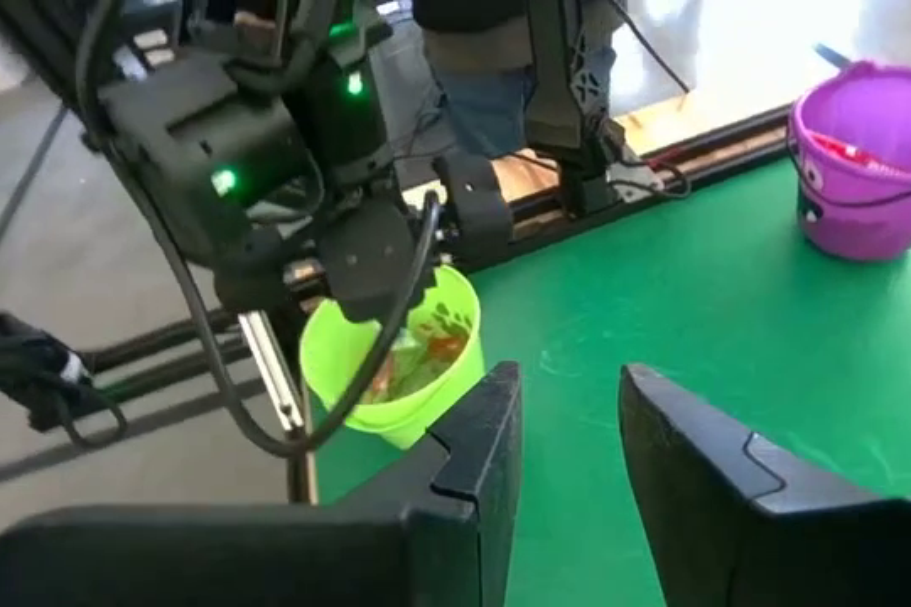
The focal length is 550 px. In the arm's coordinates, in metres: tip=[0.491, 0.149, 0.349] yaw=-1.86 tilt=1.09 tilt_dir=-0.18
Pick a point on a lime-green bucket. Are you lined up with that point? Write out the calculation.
Lime-green bucket: at (338, 339)
Where the gripper would land if it went straight down: below the picture
Gap right in the picture ≈ -0.233 m
Gap up in the picture ≈ 0.227 m
Picture right, in the arm's axes = (cos(yaw), sin(yaw)) = (cos(-1.86), sin(-1.86)) = (-0.285, -0.958)
Picture up, in the arm's axes = (-sin(yaw), cos(yaw)) = (0.958, -0.285)
Move = gap right * picture right + gap up * picture up = -0.233 * (-0.285, -0.958) + 0.227 * (0.958, -0.285) = (0.284, 0.159) m
Goal = tip + move = (0.491, 0.149) + (0.284, 0.159) = (0.775, 0.308) m
Distance to move = sqrt(0.284^2 + 0.159^2) = 0.325 m
Lined up (within 0.02 m)? 0.325 >= 0.02, so no
